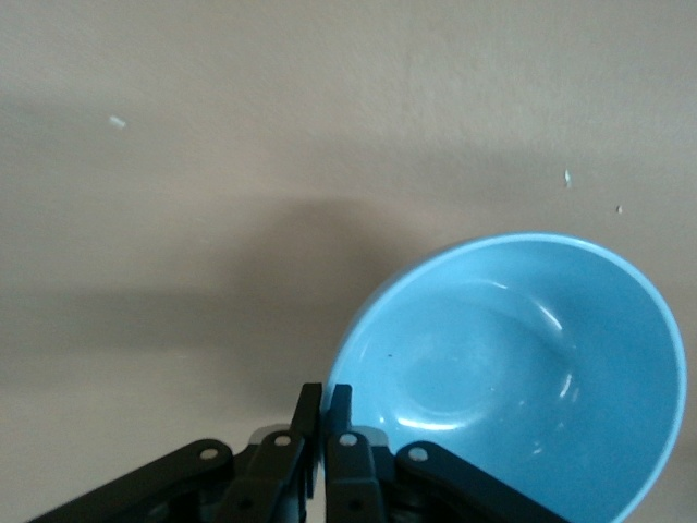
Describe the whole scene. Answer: A glossy blue bowl is at the lower right on a plain greyish-beige surface, with the black jaws of a gripper at its rim. The bowl has bright reflections inside, and a soft shadow falls to its left. A few tiny pale specks are scattered on the surface.
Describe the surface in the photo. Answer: A plain, light greyish-beige surface
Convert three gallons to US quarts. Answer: Three US gallons is 12 US quarts.
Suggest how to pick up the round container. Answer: Grip it by the rim
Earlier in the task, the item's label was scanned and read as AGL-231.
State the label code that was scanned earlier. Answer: AGL-231
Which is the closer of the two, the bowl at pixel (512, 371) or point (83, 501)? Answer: Point (83, 501)
